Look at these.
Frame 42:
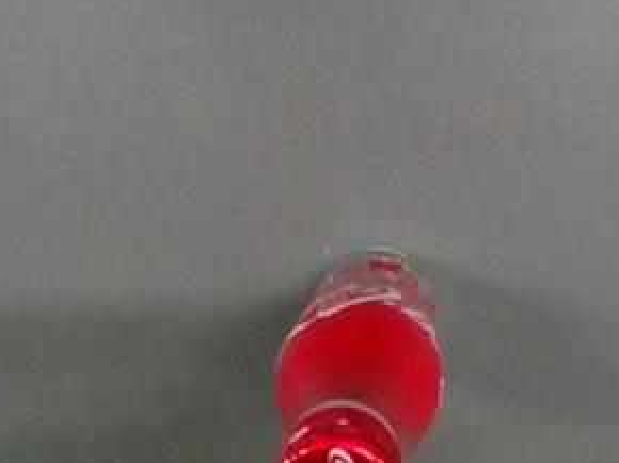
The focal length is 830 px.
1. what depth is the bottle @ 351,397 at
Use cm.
Approx. 19.7 cm
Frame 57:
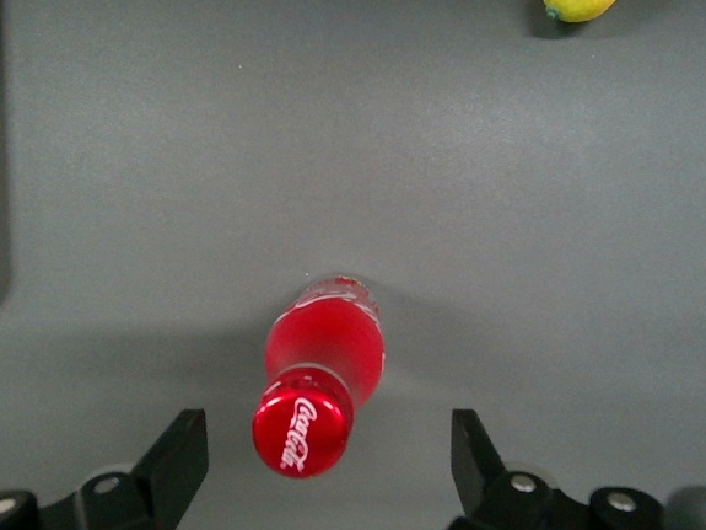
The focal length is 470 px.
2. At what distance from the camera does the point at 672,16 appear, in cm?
Approx. 29.4 cm
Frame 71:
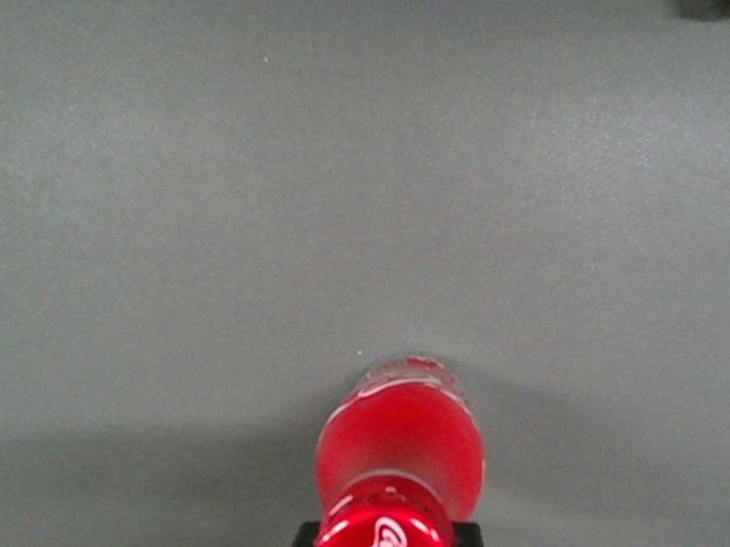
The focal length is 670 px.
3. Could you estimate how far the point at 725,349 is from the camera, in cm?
Approx. 29.2 cm
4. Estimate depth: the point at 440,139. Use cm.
Approx. 30.8 cm
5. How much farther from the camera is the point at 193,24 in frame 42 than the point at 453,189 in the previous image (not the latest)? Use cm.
5.0 cm
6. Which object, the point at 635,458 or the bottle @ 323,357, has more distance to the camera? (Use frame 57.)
The point at 635,458
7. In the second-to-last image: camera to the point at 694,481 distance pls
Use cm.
Approx. 31.9 cm
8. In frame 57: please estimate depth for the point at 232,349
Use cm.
Approx. 31.7 cm
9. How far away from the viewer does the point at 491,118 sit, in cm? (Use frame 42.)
Approx. 34.5 cm
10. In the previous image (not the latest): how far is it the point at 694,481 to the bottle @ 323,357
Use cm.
Approx. 31.8 cm
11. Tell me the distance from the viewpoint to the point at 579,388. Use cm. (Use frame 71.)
Approx. 29.9 cm
